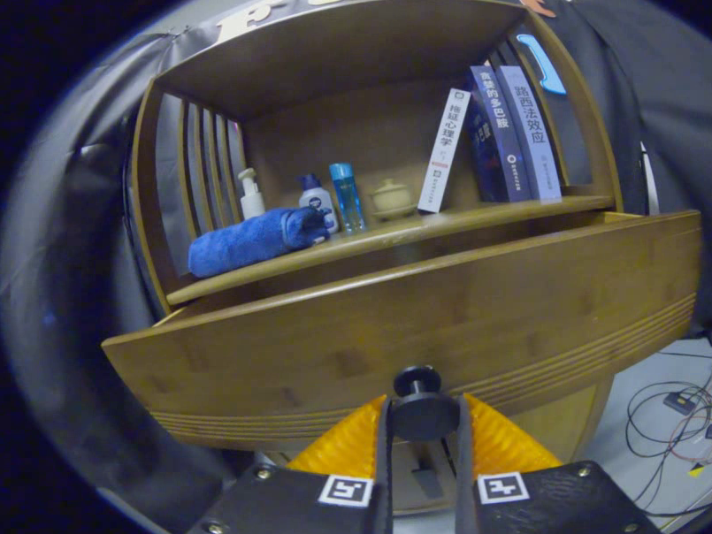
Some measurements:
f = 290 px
> quick q: the spot at pixel column 376, row 88 under 110 centimetres from the cam?
(1) Yes
(2) No
1
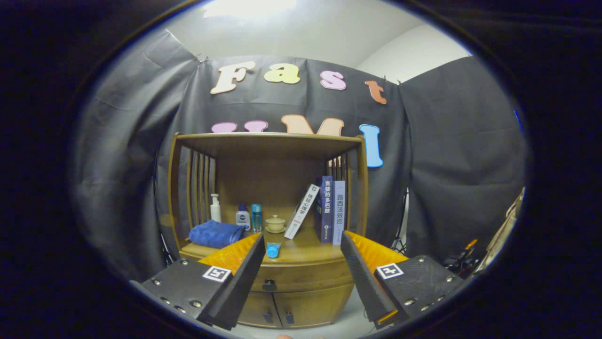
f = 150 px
> quick q: the wooden cabinet near column 268, row 160 under 170 centimetres from the cam?
(1) No
(2) Yes
2
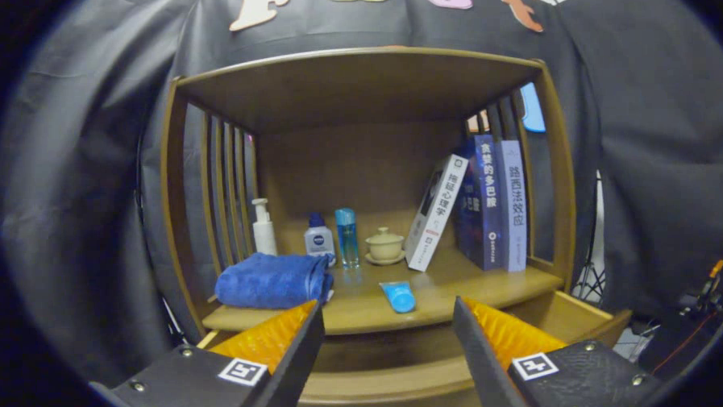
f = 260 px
> quick q: the cabinet near column 170, row 168 under 48 centimetres from the cam?
(1) Yes
(2) No
1
